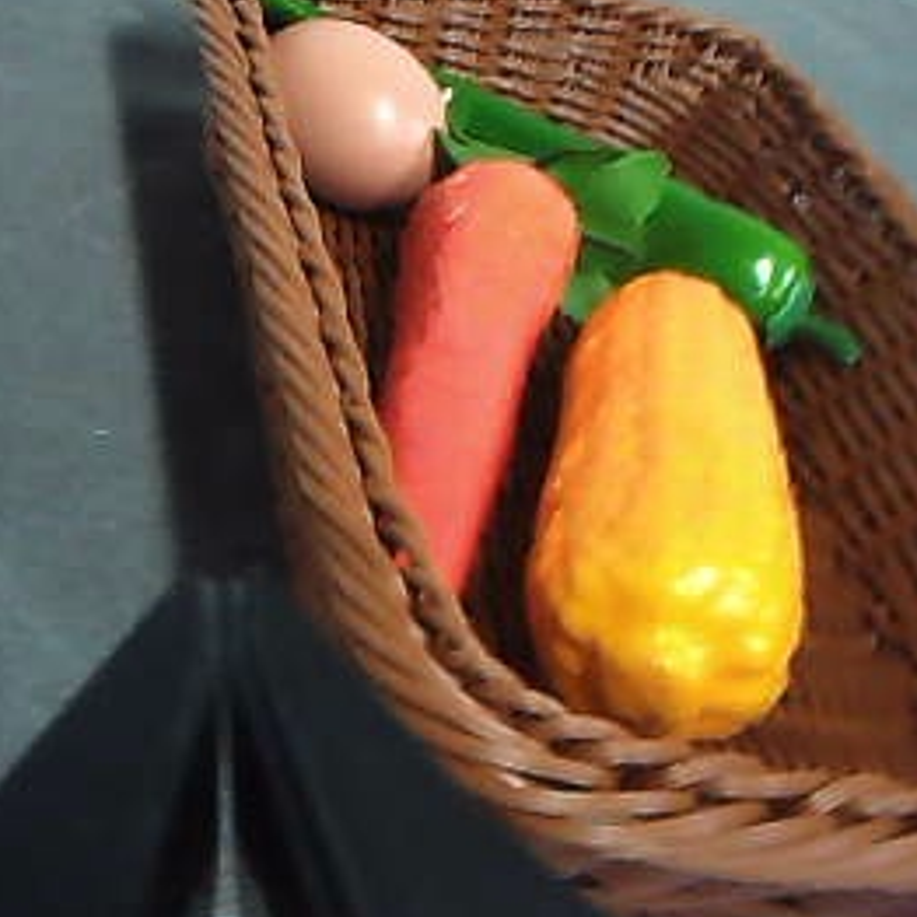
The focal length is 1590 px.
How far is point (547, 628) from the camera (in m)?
0.279
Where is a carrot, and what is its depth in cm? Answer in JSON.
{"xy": [491, 239], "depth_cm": 34.8}
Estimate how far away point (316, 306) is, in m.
0.276
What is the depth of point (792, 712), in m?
0.316
